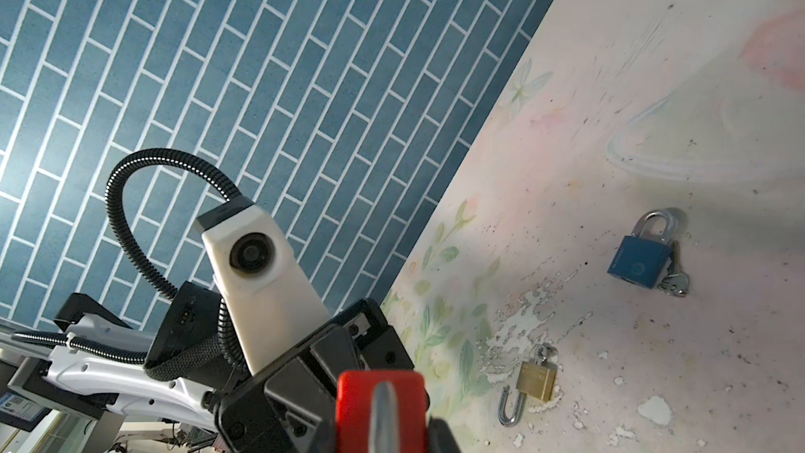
Whats the length of the blue padlock near (x=642, y=257)
Tell me briefly. -> around 0.07 meters
